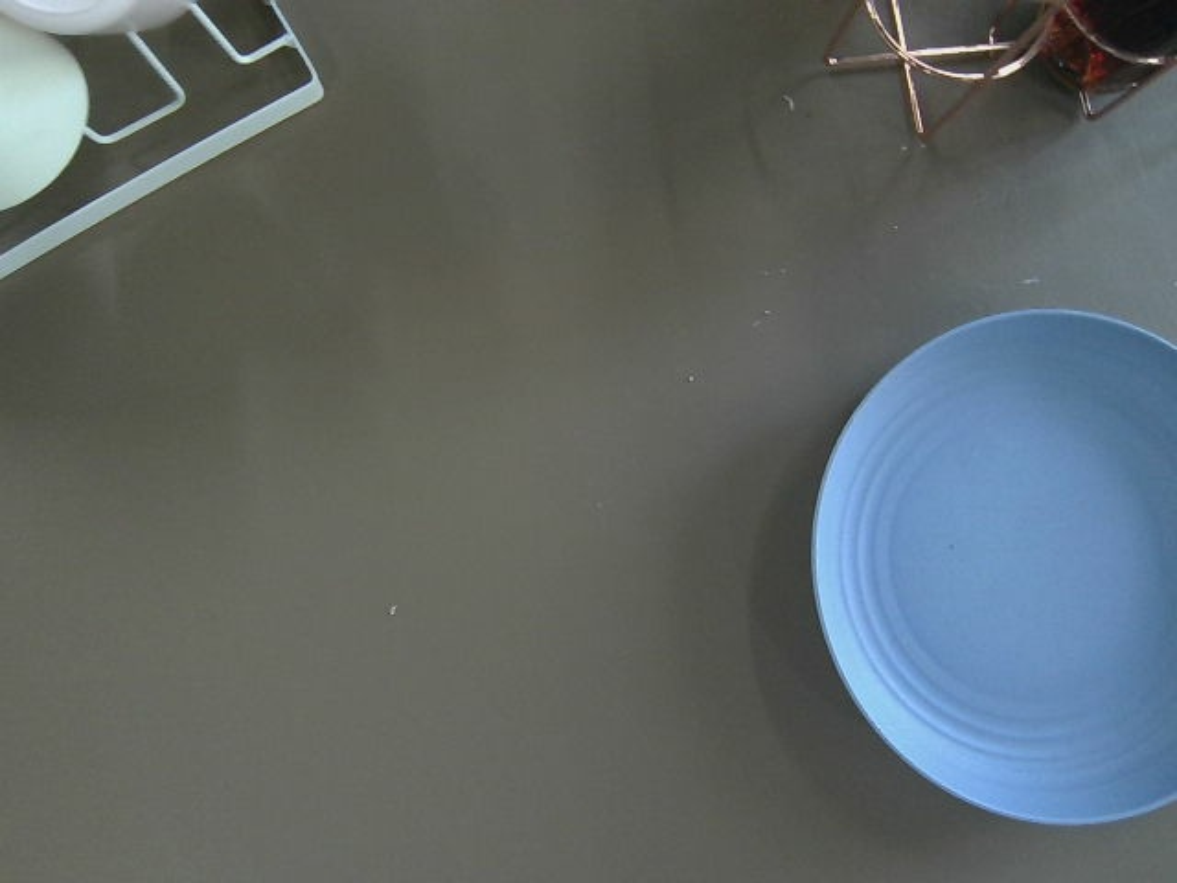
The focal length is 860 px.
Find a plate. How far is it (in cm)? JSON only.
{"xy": [995, 523], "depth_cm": 40.1}
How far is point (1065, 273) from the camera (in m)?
0.42
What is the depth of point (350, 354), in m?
0.39
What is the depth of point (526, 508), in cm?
39.0
